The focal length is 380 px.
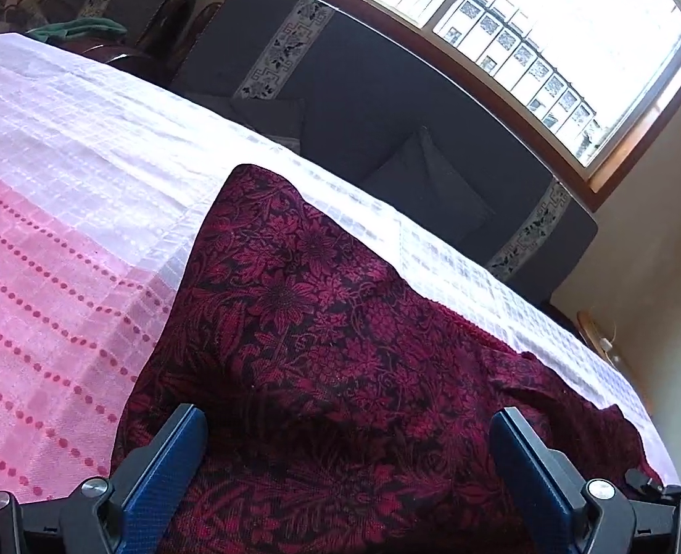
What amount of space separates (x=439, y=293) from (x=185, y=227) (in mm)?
235

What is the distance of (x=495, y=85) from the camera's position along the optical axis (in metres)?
1.237

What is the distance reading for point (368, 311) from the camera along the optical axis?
169 mm

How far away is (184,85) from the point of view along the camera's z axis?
102.5cm

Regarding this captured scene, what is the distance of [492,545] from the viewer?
0.395 ft

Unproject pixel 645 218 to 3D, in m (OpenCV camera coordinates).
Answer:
(1.436, -0.307, 1.353)

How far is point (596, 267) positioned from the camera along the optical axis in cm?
148.6

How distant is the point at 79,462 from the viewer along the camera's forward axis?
0.310ft

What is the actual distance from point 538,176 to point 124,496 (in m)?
1.354

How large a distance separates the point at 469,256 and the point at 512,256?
16.4 centimetres

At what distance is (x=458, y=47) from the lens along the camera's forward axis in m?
1.287

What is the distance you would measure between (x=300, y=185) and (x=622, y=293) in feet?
6.221

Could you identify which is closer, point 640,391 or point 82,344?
point 82,344

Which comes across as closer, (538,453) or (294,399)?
(538,453)

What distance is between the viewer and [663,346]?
1.328 metres

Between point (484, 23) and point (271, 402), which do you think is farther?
point (484, 23)

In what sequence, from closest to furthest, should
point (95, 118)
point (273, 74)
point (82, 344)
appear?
point (82, 344), point (95, 118), point (273, 74)

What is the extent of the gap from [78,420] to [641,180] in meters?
1.921

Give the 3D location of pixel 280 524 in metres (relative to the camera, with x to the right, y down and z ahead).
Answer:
(-0.018, 0.073, 0.095)

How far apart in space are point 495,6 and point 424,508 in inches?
67.38

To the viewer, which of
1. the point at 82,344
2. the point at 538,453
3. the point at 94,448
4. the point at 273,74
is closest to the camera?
the point at 538,453

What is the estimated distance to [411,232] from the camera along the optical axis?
421 millimetres

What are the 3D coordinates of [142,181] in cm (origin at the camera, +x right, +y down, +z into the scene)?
(-13.4, -6.6, 22.7)
